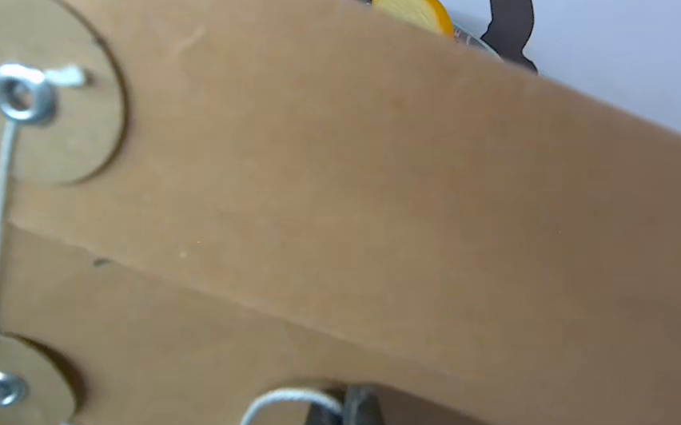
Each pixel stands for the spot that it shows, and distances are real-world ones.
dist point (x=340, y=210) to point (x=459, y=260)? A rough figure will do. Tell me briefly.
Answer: About 2 centimeters, straight-line.
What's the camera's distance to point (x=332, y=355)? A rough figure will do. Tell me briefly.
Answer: Roughly 9 centimeters from the viewpoint.
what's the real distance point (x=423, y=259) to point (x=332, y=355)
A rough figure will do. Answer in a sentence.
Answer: They're about 2 centimeters apart.
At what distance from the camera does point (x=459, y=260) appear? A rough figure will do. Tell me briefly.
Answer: 8 centimeters, roughly.
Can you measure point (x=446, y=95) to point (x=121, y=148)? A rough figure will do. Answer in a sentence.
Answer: It comes to 5 centimeters.
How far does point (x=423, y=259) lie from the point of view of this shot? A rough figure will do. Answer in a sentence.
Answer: It's 8 centimeters away.
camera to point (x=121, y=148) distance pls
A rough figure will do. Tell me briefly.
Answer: Around 8 centimeters.
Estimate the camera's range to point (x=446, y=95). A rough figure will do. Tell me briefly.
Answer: 7 centimeters from the camera.
